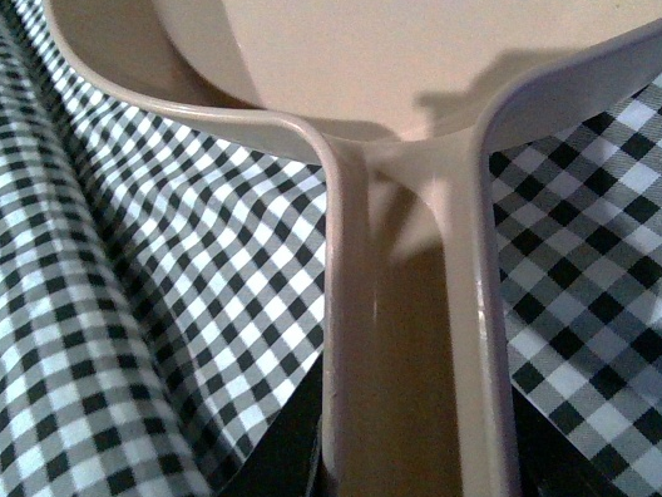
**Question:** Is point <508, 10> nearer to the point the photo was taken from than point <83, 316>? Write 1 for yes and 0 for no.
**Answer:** 1

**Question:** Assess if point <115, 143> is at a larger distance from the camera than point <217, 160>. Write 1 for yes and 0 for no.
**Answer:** 1

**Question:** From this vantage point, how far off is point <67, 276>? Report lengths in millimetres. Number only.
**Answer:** 281

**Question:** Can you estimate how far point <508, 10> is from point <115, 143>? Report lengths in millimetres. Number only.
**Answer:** 320

